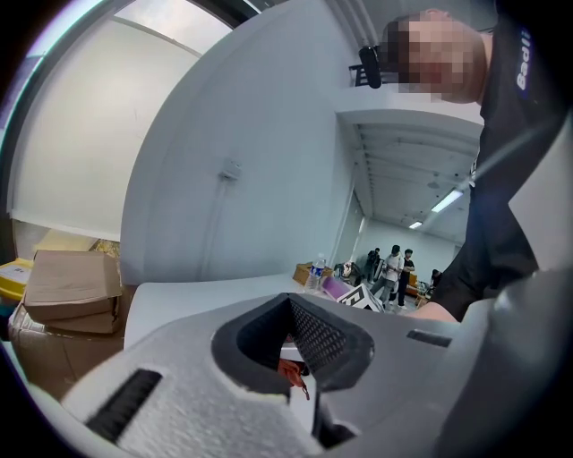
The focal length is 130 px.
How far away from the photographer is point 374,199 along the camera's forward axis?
3459 mm

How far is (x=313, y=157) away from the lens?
1.04 meters

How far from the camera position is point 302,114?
792mm

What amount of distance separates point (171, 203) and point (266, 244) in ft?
1.91

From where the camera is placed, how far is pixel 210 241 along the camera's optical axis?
1.879ft

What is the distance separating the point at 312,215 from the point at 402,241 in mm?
4326

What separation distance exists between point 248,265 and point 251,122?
788 mm

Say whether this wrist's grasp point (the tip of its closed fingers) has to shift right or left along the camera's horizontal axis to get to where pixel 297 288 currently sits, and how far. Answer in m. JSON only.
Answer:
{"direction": "right", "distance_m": 0.052}

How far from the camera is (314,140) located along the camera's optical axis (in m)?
0.99

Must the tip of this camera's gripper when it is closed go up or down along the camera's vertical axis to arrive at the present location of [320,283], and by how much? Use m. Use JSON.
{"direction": "down", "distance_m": 0.259}

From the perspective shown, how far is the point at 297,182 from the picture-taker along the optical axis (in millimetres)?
958

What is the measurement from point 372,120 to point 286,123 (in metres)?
1.04

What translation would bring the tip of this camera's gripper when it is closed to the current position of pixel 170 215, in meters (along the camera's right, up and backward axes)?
(-0.440, 0.104, -0.300)

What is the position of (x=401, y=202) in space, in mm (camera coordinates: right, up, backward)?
(3070, 698, -2945)

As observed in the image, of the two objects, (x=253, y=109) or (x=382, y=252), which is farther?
(x=382, y=252)

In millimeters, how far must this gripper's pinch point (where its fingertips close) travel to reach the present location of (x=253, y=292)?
518

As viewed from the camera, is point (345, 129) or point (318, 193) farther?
point (345, 129)

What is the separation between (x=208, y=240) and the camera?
1.839 ft

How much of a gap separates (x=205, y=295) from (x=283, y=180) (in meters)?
0.75

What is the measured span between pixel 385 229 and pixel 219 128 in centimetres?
505.7

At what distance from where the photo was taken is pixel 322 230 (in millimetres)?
1551

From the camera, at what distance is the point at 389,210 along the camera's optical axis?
3780 mm

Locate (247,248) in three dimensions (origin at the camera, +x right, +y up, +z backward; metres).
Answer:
(-0.225, -0.113, -0.753)

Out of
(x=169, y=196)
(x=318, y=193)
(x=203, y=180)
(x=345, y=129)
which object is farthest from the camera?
(x=345, y=129)

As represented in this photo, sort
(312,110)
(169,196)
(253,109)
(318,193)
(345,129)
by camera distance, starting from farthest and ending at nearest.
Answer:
(345,129) → (318,193) → (312,110) → (253,109) → (169,196)

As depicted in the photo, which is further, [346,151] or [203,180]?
[346,151]

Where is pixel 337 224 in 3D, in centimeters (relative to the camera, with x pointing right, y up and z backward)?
(77.9, 6.9, -198.0)
